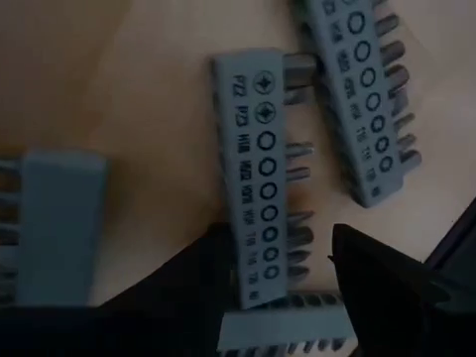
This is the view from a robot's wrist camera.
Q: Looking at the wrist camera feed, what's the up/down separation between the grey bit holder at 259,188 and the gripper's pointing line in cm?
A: Up by 2.1 cm.
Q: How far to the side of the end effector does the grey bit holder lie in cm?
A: Left by 0.7 cm.
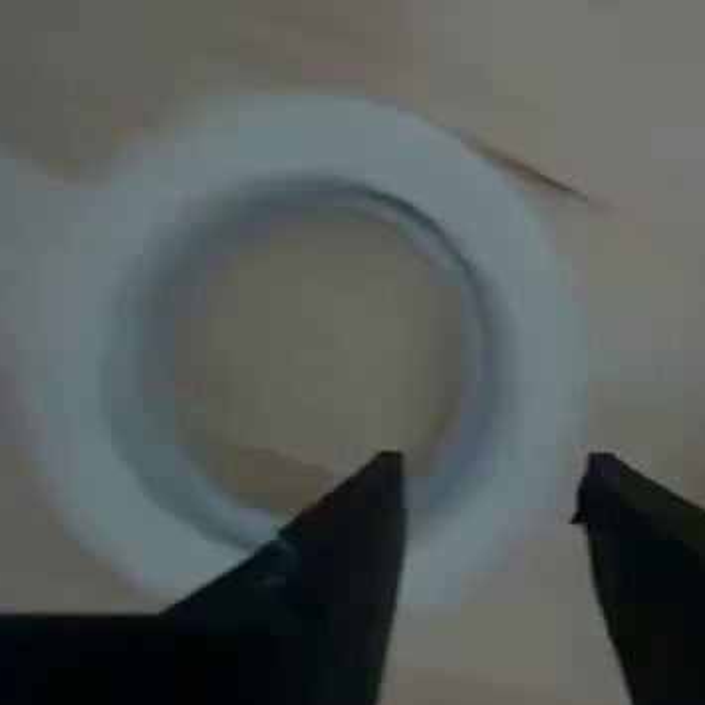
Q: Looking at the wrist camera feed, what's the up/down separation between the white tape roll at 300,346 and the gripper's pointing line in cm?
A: Up by 0.6 cm.
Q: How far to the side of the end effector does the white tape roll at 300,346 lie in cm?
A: Left by 4.2 cm.
